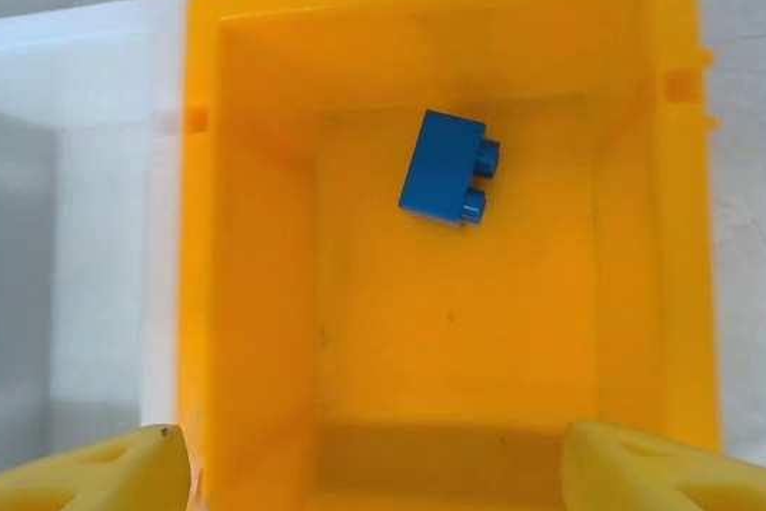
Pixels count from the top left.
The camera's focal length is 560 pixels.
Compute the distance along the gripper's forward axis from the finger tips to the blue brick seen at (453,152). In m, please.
About 0.098 metres, forward only.

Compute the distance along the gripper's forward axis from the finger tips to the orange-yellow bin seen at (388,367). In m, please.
About 0.094 metres, forward only.

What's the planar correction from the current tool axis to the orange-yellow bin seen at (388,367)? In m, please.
Go 0.007 metres to the right and 0.057 metres down.

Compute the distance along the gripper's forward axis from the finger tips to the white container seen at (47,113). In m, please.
About 0.153 metres, forward only.

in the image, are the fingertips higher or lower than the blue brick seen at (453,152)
The fingertips are lower in the image.

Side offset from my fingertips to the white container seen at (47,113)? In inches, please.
5.0 inches to the left, more or less.

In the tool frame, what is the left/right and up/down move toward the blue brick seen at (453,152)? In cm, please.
Aligning the claw with the blue brick seen at (453,152) in the gripper's own frame takes 2.5 centimetres to the right and 2.1 centimetres up.

